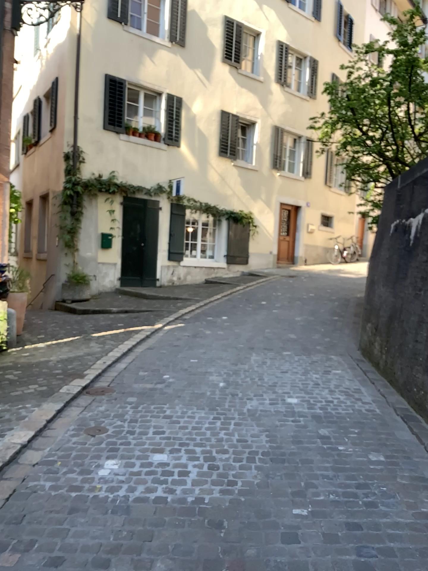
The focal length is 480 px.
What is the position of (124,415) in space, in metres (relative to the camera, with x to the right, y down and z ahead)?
(-0.71, 1.03, 3.78)

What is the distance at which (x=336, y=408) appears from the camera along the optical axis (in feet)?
13.1

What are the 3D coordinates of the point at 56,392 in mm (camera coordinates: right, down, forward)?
(-1403, 958, 4215)

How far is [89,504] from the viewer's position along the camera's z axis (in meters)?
2.50

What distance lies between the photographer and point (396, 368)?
460 centimetres

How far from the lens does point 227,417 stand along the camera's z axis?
12.4 ft

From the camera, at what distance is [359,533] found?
2.30m

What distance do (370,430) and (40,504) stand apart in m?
2.31

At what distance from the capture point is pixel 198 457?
305cm

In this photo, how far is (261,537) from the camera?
225 cm

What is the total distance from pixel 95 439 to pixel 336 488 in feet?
5.34

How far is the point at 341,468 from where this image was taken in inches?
116

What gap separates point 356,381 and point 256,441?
184 centimetres

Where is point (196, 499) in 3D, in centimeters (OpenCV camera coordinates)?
(-10, 115, 256)

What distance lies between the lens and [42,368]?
4902 mm

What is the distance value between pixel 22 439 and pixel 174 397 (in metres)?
1.41
